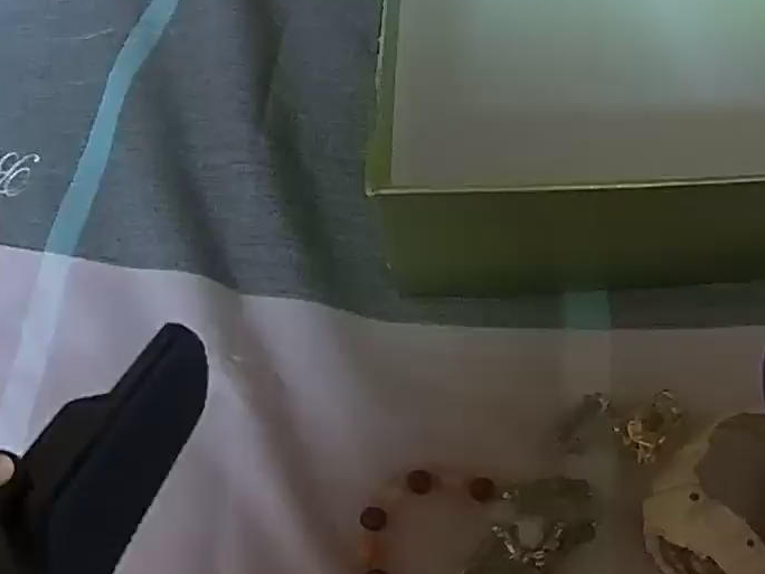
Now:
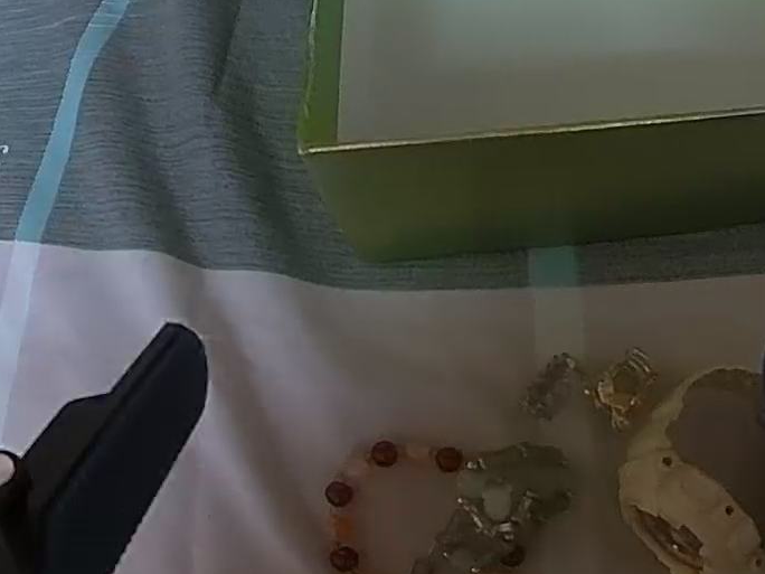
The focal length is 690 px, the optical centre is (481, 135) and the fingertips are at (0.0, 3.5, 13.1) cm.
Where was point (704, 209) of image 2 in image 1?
[732, 263]
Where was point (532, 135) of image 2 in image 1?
[584, 190]
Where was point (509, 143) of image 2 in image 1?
[561, 196]
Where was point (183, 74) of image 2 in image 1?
[225, 96]
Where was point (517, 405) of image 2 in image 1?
[547, 440]
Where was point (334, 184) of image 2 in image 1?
[389, 224]
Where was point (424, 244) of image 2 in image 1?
[468, 284]
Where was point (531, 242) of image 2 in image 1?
[567, 286]
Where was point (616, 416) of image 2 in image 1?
[643, 453]
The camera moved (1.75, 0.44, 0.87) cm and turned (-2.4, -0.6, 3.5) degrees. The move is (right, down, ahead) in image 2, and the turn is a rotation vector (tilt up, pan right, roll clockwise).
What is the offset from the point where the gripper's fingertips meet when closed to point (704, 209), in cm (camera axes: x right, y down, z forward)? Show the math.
Match in image 1: (732, 263)
Lens distortion: too large to triangulate
Estimated depth ≈ 20.7 cm
Right of the camera ≈ 7.0 cm
Down from the camera ≈ 2.3 cm
Offset = (right, down, depth) - fingertips = (7.0, 2.3, 20.7) - (0.0, 3.5, 13.1) = (7.0, -1.2, 7.6) cm
Between the fingers? no
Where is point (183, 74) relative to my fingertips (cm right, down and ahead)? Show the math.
Match in image 1: (225, 96)
Lens distortion: too large to triangulate
Estimated depth ≈ 26.5 cm
Right of the camera ≈ -12.3 cm
Down from the camera ≈ -2.5 cm
Offset = (right, down, depth) - fingertips = (-12.3, -2.5, 26.5) - (0.0, 3.5, 13.1) = (-12.3, -6.0, 13.4) cm
Between the fingers? no
